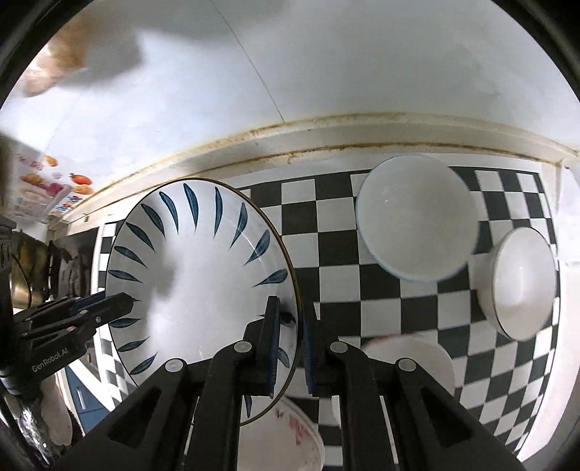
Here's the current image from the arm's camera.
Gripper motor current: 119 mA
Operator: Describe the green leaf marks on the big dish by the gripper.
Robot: The leaf marks on the big dish are blue, not green.
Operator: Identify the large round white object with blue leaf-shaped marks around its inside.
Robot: A large dish
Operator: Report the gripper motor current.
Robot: 119 mA
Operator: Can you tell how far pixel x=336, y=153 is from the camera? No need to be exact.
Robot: 256 millimeters.
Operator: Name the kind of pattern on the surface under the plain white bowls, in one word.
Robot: Checkered
